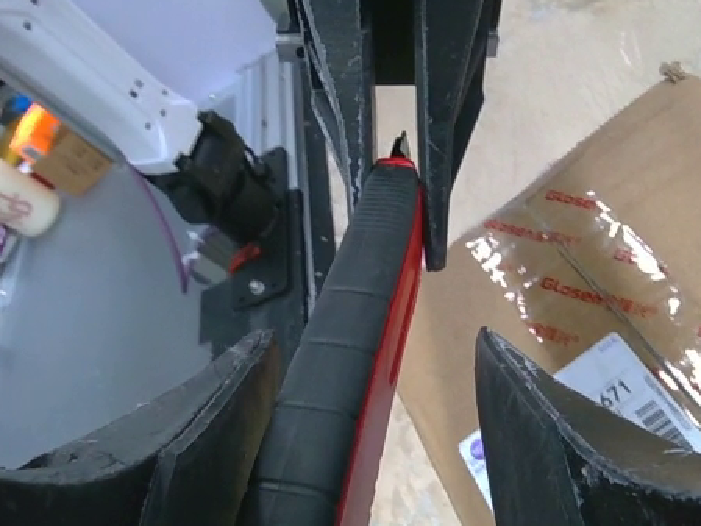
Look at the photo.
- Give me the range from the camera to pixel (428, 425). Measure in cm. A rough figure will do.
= 25
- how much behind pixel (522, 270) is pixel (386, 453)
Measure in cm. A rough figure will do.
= 21
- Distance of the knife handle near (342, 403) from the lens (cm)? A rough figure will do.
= 11
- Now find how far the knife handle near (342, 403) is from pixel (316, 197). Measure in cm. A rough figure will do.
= 56
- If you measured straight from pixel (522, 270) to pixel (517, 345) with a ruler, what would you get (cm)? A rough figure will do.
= 3
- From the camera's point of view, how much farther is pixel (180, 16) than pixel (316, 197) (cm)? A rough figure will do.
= 13
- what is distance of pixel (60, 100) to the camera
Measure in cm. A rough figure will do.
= 48
